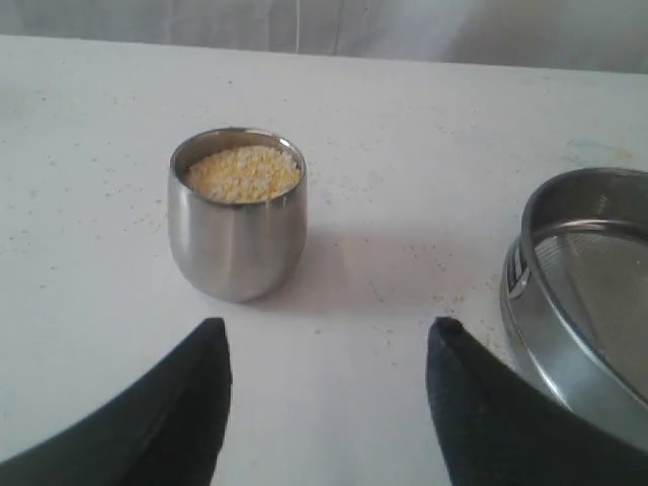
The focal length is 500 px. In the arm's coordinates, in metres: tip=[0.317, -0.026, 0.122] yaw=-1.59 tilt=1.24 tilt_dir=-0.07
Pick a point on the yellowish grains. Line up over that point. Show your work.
Yellowish grains: at (244, 171)
Where the gripper would land: below the picture
Gap right in the picture: about -0.036 m
Gap up in the picture: about 0.144 m
Picture right, in the arm's axes = (cos(yaw), sin(yaw)) = (cos(-1.59), sin(-1.59)) = (-0.019, -1.000)
Picture up, in the arm's axes = (-sin(yaw), cos(yaw)) = (1.000, -0.019)
Move = gap right * picture right + gap up * picture up = -0.036 * (-0.019, -1.000) + 0.144 * (1.000, -0.019) = (0.145, 0.033) m
Target = tip + move = (0.317, -0.026) + (0.145, 0.033) = (0.462, 0.007) m
Distance to move = sqrt(0.145^2 + 0.033^2) = 0.149 m
Already lined up (within 0.02 m)? 0.149 >= 0.02, so no
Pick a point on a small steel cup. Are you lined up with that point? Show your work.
Small steel cup: at (237, 218)
Where the gripper would land: below the picture
Gap right in the picture: about -0.034 m
Gap up in the picture: about 0.106 m
Picture right, in the arm's axes = (cos(yaw), sin(yaw)) = (cos(-1.59), sin(-1.59)) = (-0.019, -1.000)
Picture up, in the arm's axes = (-sin(yaw), cos(yaw)) = (1.000, -0.019)
Move = gap right * picture right + gap up * picture up = -0.034 * (-0.019, -1.000) + 0.106 * (1.000, -0.019) = (0.107, 0.032) m
Target = tip + move = (0.317, -0.026) + (0.107, 0.032) = (0.424, 0.006) m
Distance to move = sqrt(0.107^2 + 0.032^2) = 0.112 m
Lined up (within 0.02 m)? 0.112 >= 0.02, so no
